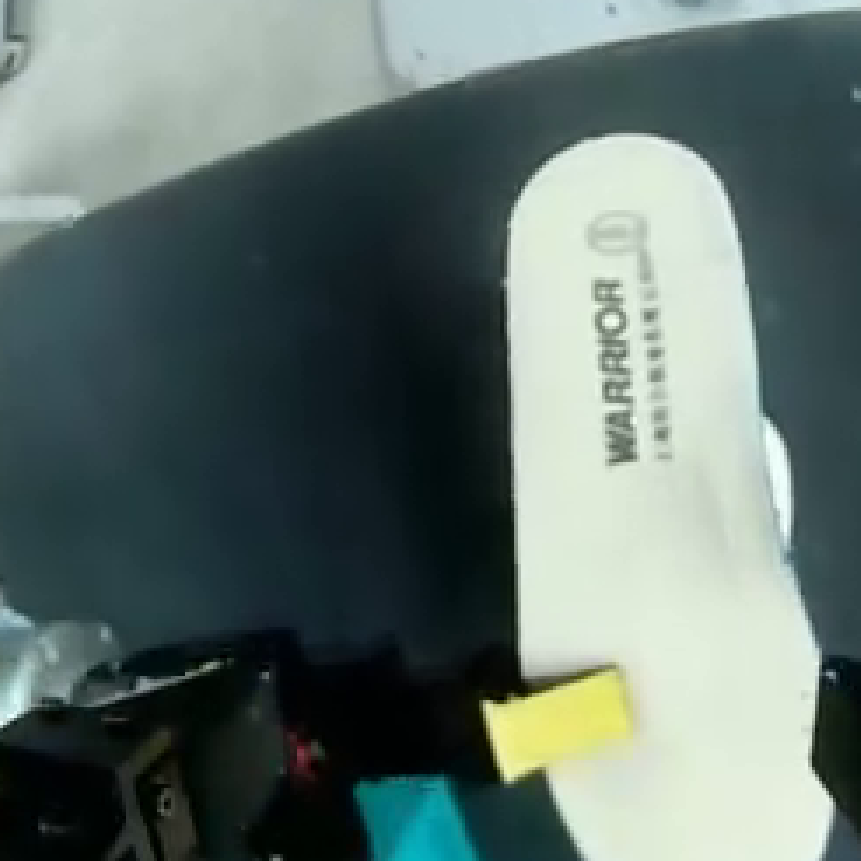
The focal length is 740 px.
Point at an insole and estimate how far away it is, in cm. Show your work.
Location: (663, 463)
Edge pixels: (518, 567), (779, 518)
Span in the image = √((779 - 518)² + (567 - 518)²) = 266 px
Physical span ≈ 7.1 cm
Distance = focal length × physical span / span in the image = 740 × 7.1 / 266 = 19.8 cm
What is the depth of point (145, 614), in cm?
45.2
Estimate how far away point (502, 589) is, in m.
0.373
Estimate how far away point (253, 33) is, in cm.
111.4
